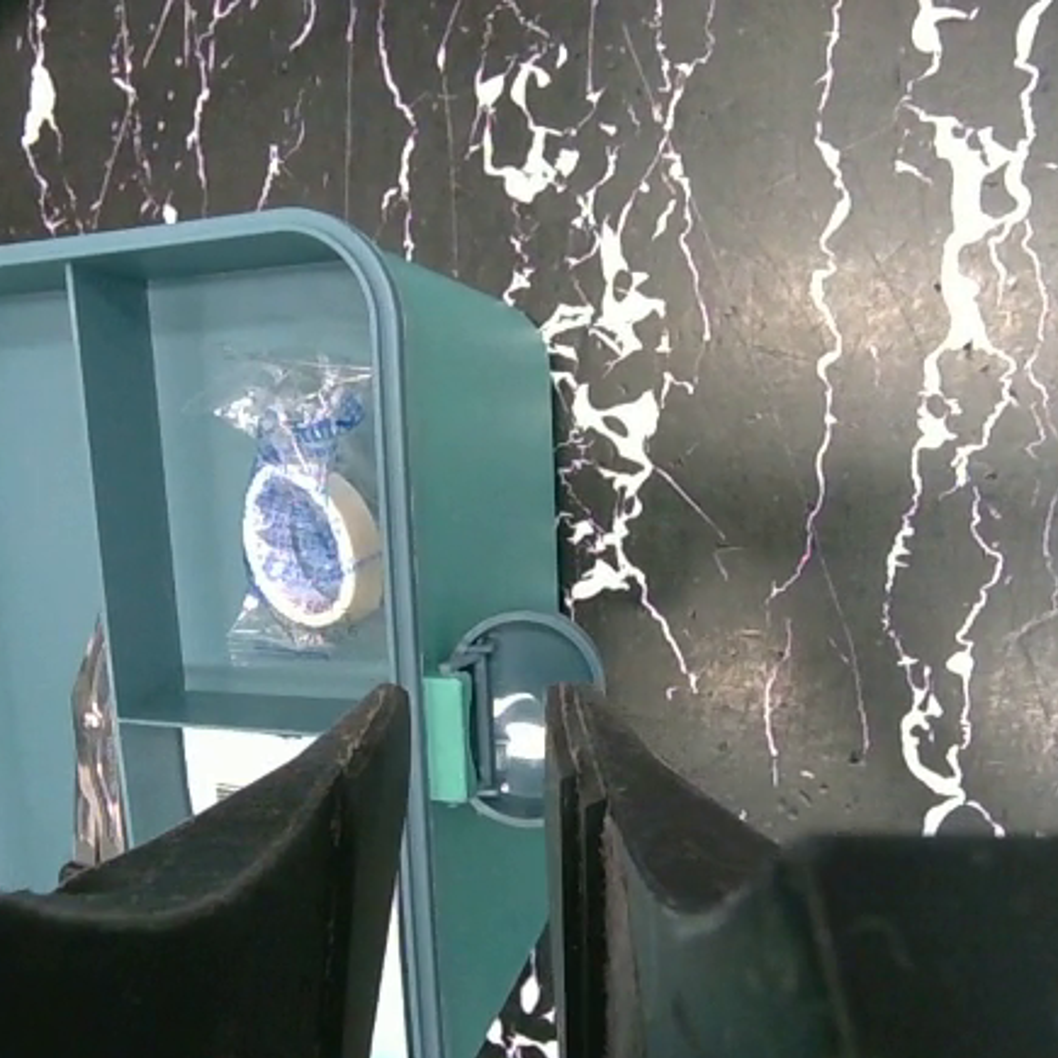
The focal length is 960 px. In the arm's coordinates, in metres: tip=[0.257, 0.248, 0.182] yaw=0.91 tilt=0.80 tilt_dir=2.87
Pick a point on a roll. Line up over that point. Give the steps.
Roll: pixel (312, 533)
Spot straight below the gripper: (580, 632)
Error right in the image ≈ -0.056 m
Error up in the image ≈ 0.020 m
Image right, in the arm's axes = (cos(yaw), sin(yaw)) = (cos(0.91), sin(0.91)) = (0.614, 0.790)
Image up, in the arm's axes = (-sin(yaw), cos(yaw)) = (-0.790, 0.614)
Move = error right × image right + error up × image up = -0.056 × (0.614, 0.790) + 0.020 × (-0.790, 0.614) = (-0.050, -0.032) m
Goal = tip + move = (0.257, 0.248) + (-0.050, -0.032) = (0.207, 0.216) m
Distance to move = √((-0.050)² + (-0.032)²) = 0.059 m
Lined up already (within 0.02 m)? 0.059 ≥ 0.02, so no
